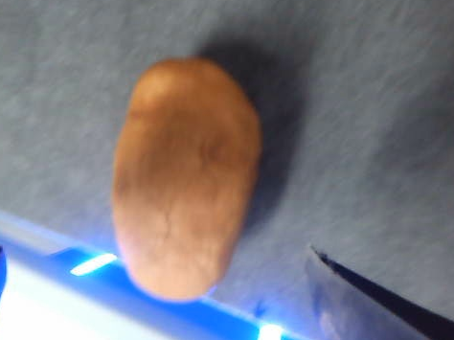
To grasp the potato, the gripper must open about 0.056 metres.
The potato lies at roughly 0.154 metres from the camera.
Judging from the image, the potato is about 0.092 metres long.
